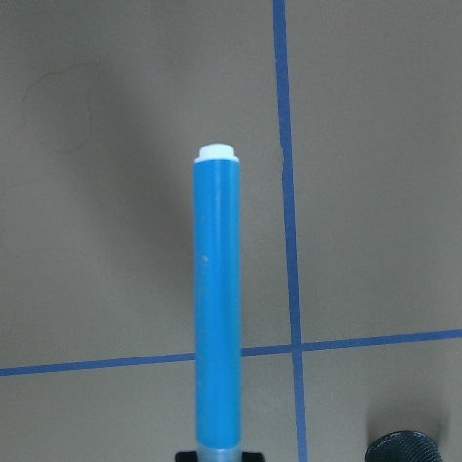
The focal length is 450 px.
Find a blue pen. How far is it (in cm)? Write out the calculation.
Location: (217, 165)
Edge pixels: (195, 306), (239, 306)
Apparent size = 239 - 195 = 44 px
Real size ~ 1.4 cm
Depth = focal length * real size / apparent size = 450 * 1.4 / 44 = 14.3 cm
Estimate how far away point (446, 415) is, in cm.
50.2
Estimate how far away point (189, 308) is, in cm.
46.7
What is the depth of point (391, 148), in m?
0.395
